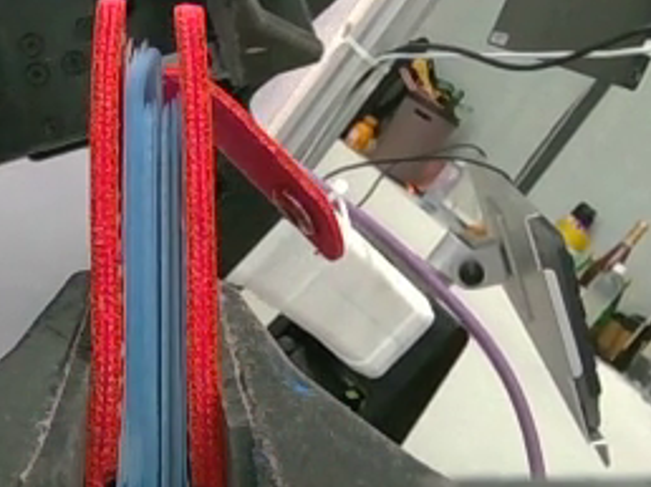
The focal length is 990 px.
the point at [558, 137] distance from viewpoint (cm) = 291.1
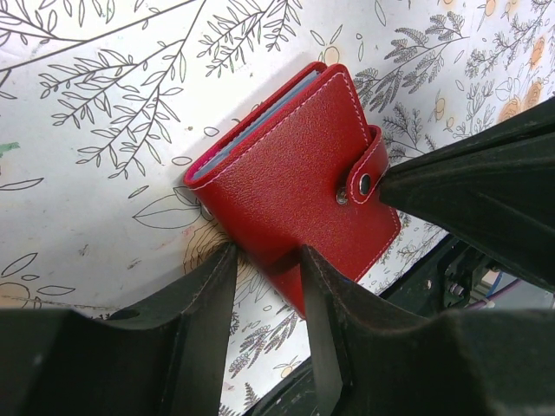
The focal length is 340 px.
the point at [143, 172] distance from viewpoint (cm) = 11.7
